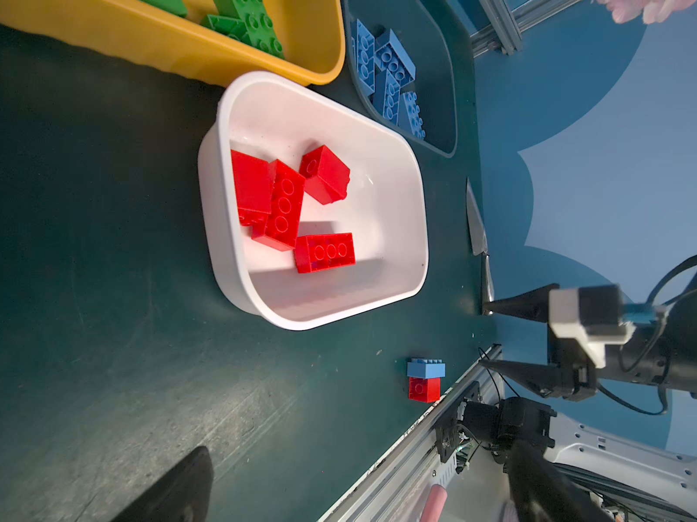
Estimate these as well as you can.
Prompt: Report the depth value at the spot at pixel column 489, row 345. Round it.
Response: 70 cm, roughly.

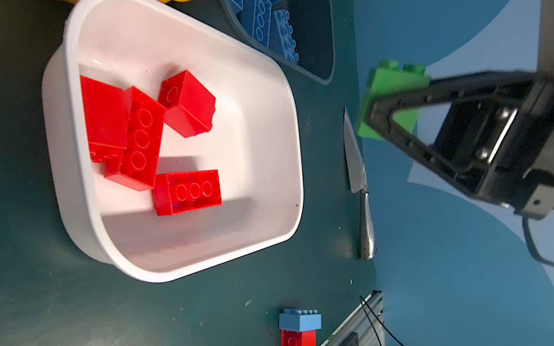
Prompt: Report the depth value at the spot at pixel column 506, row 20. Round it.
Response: 71 cm, roughly.

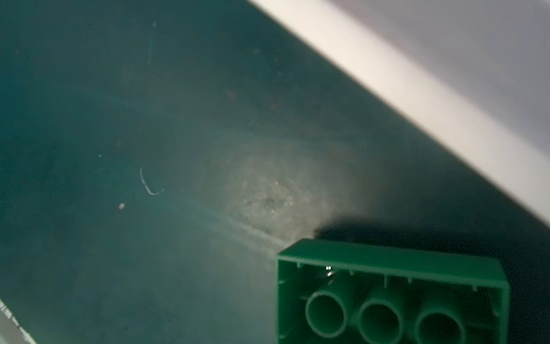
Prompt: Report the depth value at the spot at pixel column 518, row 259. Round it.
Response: 9 cm, roughly.

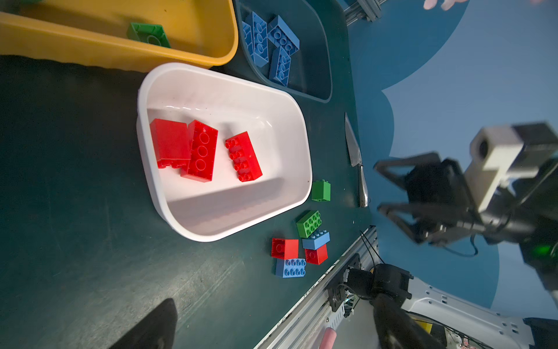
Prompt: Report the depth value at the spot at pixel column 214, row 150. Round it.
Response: 25 cm, roughly.

